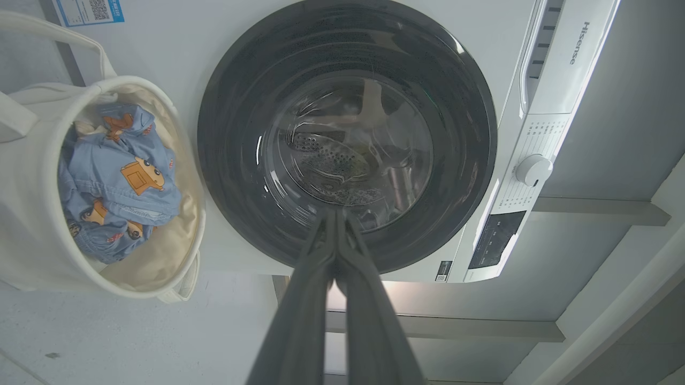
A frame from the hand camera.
### What is the distance between pixel column 81, row 188 and the door at column 347, row 133, measured point to point?
A. 38.1 cm
B. 24.5 cm
A

### Give me the depth of pixel column 148, row 61.
A. 71.5 cm
B. 12.1 cm
C. 21.9 cm
D. 39.6 cm
D

### Let me know the depth of the door at column 347, row 133.
A. 48.3 cm
B. 94.2 cm
C. 184.0 cm
D. 359.3 cm
A

